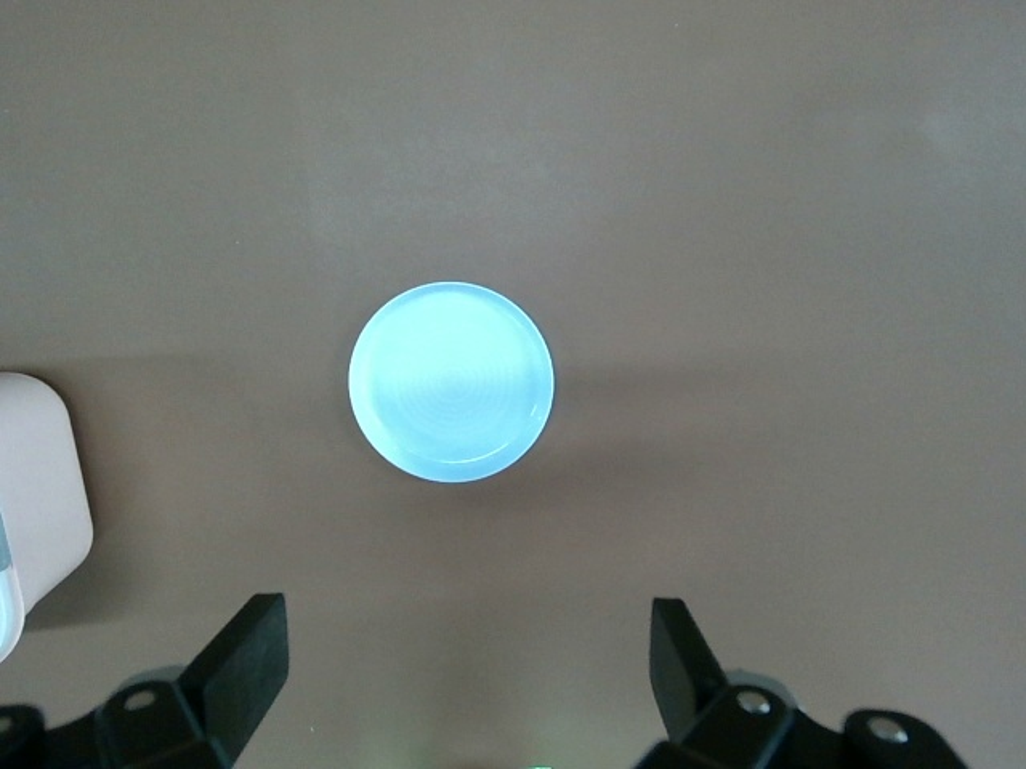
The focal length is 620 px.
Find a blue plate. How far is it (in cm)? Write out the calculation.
Position in the image: (451, 367)
Edges: (350, 382), (553, 382)
Span in the image = 553 - 350 = 203 px
True span: about 18.5 cm
Distance = focal length * true span / span in the image = 620 * 18.5 / 203 = 56.5 cm
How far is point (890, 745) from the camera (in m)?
0.092
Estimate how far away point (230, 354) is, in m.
0.566
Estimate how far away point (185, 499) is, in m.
0.590
